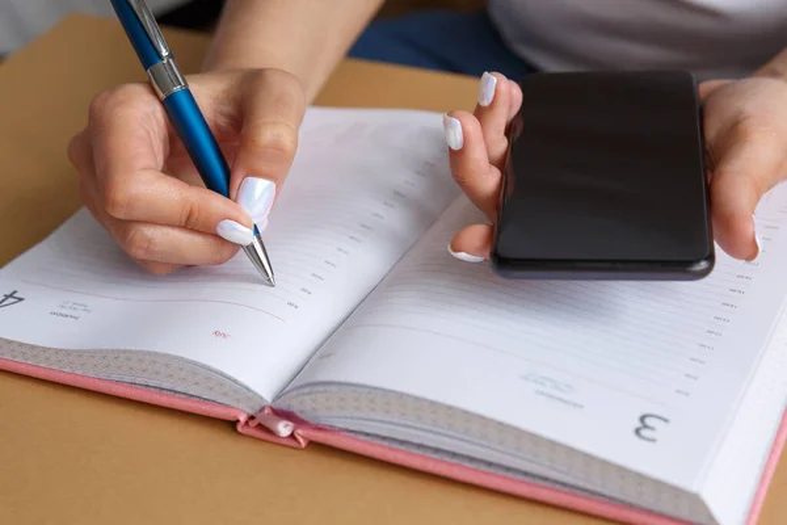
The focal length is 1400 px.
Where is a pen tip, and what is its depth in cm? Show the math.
Position in the image: (260, 260)
Endpoints: (255, 235), (273, 286)
Size in the image = √((273 − 255)² + (286 − 235)²) = 54 px
Actual size ≈ 2.0 cm
Depth = focal length × actual size ÷ size in the image = 1400 × 2.0 ÷ 54 = 51.9 cm
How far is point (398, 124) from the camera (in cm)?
61.2
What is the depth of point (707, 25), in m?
0.659
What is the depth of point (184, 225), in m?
0.518
